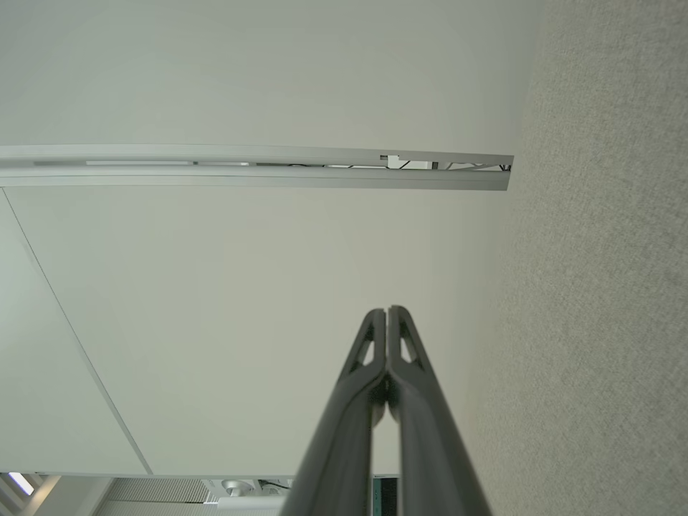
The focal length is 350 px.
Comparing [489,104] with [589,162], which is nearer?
[589,162]

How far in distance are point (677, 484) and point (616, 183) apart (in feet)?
0.521

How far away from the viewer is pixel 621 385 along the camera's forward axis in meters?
0.171

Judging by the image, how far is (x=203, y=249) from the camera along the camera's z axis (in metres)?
0.701

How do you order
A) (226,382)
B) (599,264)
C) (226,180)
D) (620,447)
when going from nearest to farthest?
(620,447) → (599,264) → (226,180) → (226,382)

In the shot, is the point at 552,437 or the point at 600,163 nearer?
the point at 600,163

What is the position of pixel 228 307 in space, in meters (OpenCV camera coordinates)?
(-0.236, 0.104, 0.753)

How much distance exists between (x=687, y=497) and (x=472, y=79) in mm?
578

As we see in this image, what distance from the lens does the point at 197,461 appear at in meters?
0.987

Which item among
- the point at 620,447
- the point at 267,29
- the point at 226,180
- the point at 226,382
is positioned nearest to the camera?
the point at 620,447

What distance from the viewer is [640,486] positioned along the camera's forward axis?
0.500 feet

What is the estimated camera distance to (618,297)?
18.1 cm

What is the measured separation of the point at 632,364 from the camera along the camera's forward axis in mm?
166

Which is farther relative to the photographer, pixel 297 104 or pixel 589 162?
pixel 297 104

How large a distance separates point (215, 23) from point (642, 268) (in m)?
0.622

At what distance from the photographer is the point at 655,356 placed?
15.2 centimetres

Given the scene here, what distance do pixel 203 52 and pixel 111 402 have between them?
2.682ft

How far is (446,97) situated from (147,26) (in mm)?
457

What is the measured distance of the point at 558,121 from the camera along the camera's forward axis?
0.903 ft

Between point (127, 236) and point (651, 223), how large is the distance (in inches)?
30.44

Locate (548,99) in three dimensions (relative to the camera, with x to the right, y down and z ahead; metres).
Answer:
(0.178, -0.139, 0.300)

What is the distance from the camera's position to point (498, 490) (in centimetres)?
34.2

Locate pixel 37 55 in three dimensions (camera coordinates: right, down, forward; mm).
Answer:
(-471, -311, 597)
